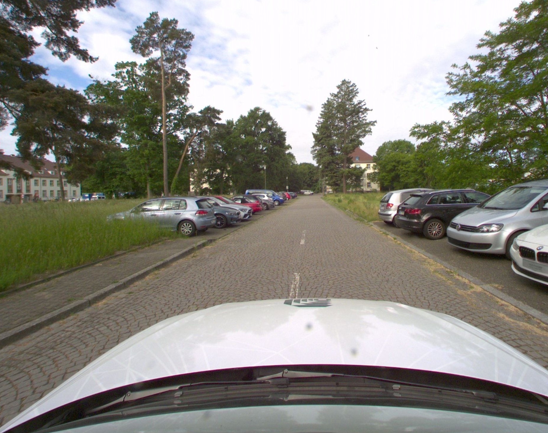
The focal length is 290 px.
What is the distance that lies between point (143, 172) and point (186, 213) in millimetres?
51388

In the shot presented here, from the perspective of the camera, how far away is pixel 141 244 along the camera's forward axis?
8.55 m

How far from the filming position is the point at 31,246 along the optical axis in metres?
6.28

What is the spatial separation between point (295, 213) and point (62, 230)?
14.1 m

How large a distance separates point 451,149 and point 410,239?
6741 millimetres

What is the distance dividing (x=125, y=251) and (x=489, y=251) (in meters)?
8.35

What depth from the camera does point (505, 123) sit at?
11.2 meters

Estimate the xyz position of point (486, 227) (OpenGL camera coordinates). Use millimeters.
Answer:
(4434, -239, -5587)

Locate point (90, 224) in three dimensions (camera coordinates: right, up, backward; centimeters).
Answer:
(-456, -15, -785)

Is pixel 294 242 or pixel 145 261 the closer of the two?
pixel 145 261

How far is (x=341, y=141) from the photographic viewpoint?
68.1 m

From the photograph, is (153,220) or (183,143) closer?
(153,220)

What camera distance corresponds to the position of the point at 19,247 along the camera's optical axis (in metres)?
6.12

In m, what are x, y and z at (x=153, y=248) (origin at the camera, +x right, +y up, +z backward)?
(-3.26, -0.82, -8.45)

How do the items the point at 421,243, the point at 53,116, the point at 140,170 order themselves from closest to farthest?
the point at 421,243
the point at 53,116
the point at 140,170

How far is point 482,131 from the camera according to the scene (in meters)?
11.4

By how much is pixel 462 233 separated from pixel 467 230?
0.42ft

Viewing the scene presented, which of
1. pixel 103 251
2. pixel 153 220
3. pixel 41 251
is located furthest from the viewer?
pixel 153 220

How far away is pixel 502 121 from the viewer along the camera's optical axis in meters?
11.5

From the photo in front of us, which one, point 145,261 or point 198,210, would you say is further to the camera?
point 198,210

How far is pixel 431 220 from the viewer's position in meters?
8.10

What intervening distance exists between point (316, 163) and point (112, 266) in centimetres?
7249

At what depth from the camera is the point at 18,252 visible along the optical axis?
6042 millimetres
